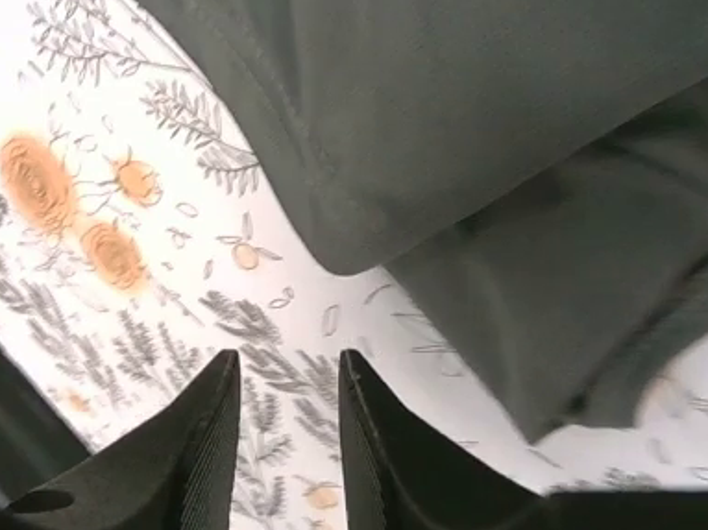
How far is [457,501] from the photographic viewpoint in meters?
0.075

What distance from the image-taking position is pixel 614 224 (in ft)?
0.519

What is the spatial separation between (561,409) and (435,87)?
8.6 cm

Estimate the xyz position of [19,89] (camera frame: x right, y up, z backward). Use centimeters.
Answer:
(-12.0, 6.3, -25.2)

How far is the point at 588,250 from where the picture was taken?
0.535 feet

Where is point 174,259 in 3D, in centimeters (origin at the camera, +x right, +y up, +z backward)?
(-6.3, 0.2, -25.1)

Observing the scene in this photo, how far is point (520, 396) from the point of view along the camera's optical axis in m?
0.185

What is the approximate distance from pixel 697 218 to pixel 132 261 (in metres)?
0.188

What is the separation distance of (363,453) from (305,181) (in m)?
0.089

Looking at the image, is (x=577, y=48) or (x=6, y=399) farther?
(x=6, y=399)

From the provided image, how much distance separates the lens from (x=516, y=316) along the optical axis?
17.9 centimetres

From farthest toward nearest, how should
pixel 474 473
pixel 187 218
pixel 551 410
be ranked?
pixel 187 218 > pixel 551 410 > pixel 474 473

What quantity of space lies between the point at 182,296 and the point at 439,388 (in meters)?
0.099

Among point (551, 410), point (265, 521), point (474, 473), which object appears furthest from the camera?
point (265, 521)

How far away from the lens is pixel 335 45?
0.160 metres

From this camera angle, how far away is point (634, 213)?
15.5cm

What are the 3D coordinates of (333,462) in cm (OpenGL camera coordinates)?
(-0.8, -7.1, -26.0)

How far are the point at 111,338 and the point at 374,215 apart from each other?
0.166 m

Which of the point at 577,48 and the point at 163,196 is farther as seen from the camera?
the point at 163,196

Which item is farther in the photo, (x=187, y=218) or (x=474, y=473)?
(x=187, y=218)

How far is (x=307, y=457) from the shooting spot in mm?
265

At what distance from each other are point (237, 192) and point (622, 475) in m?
0.137

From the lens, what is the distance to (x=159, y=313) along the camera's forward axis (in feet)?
0.884
